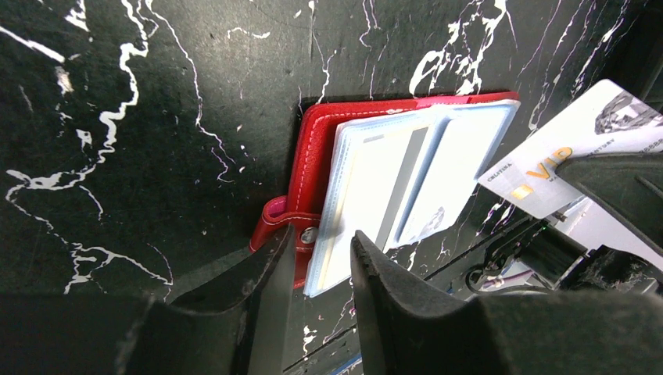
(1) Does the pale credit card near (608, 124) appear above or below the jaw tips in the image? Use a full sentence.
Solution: The pale credit card near (608, 124) appears above the jaw tips in the image.
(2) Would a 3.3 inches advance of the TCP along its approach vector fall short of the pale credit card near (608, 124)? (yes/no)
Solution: No
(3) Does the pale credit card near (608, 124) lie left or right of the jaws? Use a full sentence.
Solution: To bring the tool in line with the pale credit card near (608, 124), nudge it right.
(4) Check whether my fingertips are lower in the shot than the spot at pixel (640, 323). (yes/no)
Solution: No.
